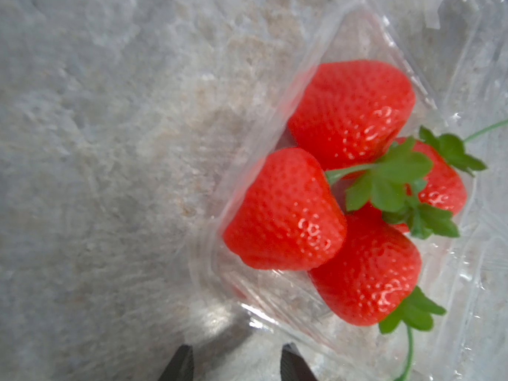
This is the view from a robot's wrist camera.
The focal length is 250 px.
* **the full punnet seen at (276, 306) left-right relation to gripper:** Right.
* **the full punnet seen at (276, 306) up/down from approach axis (gripper frame):** 3 mm up.
* **approach-axis distance from the gripper tips to the full punnet seen at (276, 306):** 19 mm.
